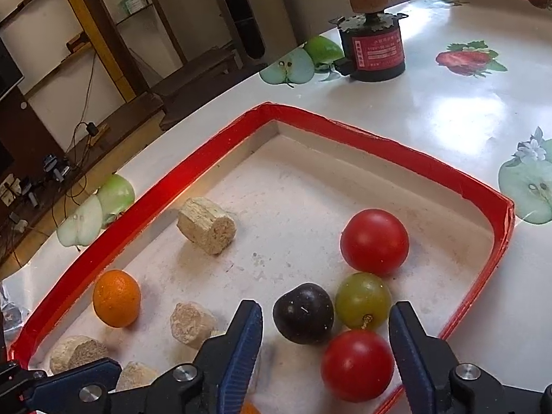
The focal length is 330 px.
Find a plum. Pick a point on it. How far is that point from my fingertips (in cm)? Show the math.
Where the fingertips would meet: pixel (326, 315), depth ≈ 12.9 cm
Plum: pixel (304, 314), depth ≈ 14.0 cm
Forward = object depth - fingertip depth = 14.0 - 12.9 = 1.1 cm
Right of the fingertips ≈ -0.9 cm
Down from the fingertips ≈ 0.3 cm
Distance = √(forward² + right² + down²) = √(1.1² + (-0.9)² + 0.3²) = 1.5 cm
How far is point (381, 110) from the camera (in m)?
0.26
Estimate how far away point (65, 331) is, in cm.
19.2
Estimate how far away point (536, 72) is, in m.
0.25
